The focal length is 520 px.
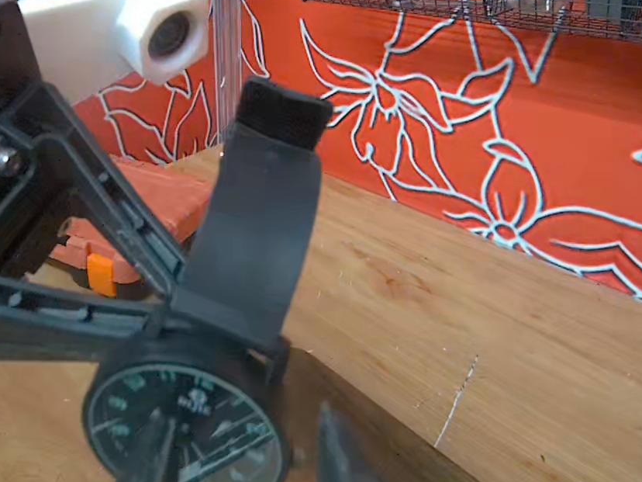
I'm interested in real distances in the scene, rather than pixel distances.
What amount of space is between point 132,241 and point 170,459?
0.245 ft

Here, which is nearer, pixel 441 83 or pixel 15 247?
pixel 15 247

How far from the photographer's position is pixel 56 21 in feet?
0.481

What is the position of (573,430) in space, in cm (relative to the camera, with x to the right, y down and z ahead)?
(19.3, 13.2, 47.3)

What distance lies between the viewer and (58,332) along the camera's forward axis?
0.122 m

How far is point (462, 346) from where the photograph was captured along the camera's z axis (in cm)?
54.2

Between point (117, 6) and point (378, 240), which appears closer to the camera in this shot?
point (117, 6)

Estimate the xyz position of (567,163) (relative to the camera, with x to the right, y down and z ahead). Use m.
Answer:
(0.277, -0.089, 0.636)

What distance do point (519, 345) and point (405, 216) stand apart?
23.7 centimetres

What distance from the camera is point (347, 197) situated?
77.6 centimetres

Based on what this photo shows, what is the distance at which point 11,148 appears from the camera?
5.23 inches

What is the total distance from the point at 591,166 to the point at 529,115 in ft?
0.271

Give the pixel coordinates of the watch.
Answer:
(229,456)

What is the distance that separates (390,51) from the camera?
0.723 m

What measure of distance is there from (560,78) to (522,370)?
0.990 feet

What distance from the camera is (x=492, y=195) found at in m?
0.706

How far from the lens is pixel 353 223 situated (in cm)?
71.8

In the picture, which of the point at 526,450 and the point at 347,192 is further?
the point at 347,192
